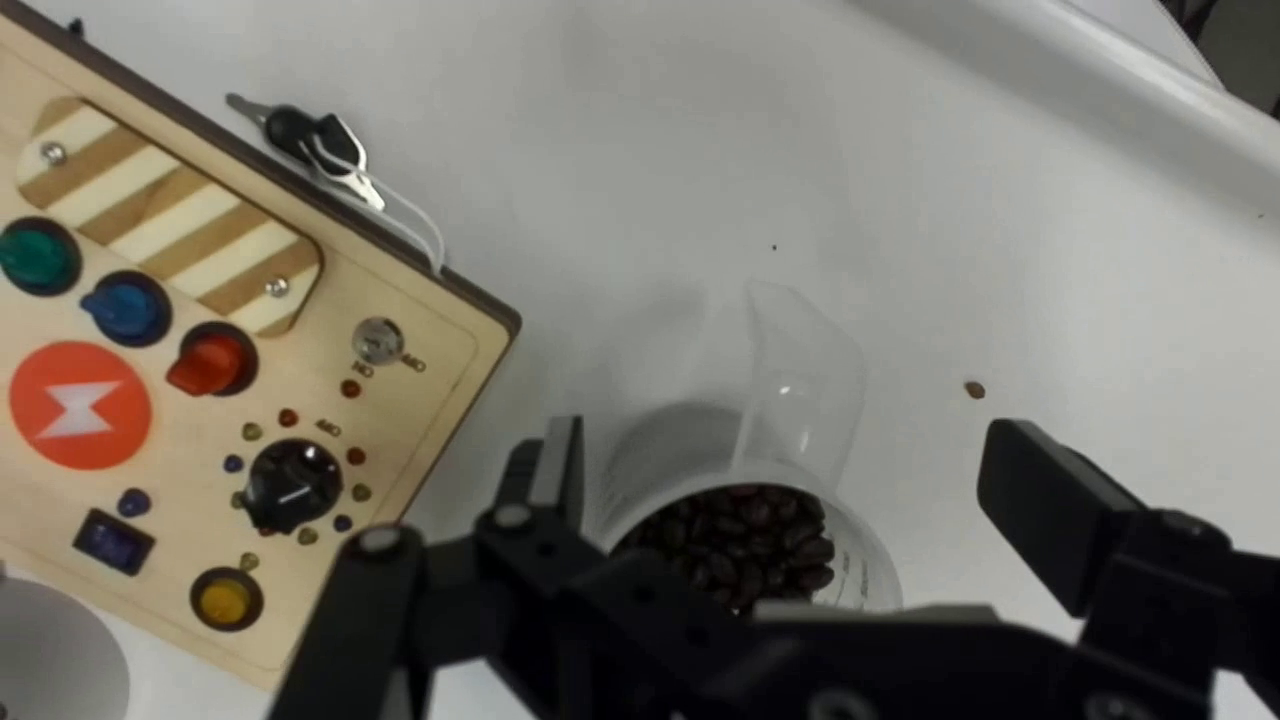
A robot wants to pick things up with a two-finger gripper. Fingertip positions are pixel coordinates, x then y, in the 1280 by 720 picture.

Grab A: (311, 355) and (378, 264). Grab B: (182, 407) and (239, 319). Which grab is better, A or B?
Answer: B

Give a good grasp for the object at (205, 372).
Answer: [[181, 403], [242, 326]]

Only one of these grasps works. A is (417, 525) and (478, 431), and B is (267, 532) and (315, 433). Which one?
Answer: B

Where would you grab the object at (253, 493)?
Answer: [[280, 425], [305, 540]]

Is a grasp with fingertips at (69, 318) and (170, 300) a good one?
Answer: Yes

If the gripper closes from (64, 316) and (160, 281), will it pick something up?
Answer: Yes

